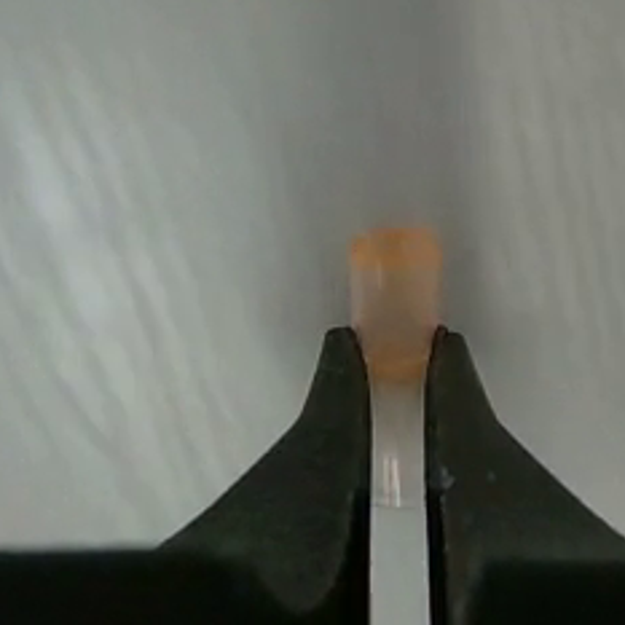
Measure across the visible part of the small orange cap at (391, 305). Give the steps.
Real size ≈ 1.2 cm
Endpoints: (352, 305), (438, 305)
Size in the image = 438 − 352 = 86 px
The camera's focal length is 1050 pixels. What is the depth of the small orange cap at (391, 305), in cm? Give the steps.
Distance = focal length × real size ÷ size in the image = 1050 × 1.2 ÷ 86 = 14.7 cm
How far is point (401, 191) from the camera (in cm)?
14.8
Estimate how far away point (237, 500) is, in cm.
8.7
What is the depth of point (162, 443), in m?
0.159
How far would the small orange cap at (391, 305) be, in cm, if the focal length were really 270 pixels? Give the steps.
Distance = focal length × real size ÷ size in the image = 270 × 1.2 ÷ 86 = 3.8 cm
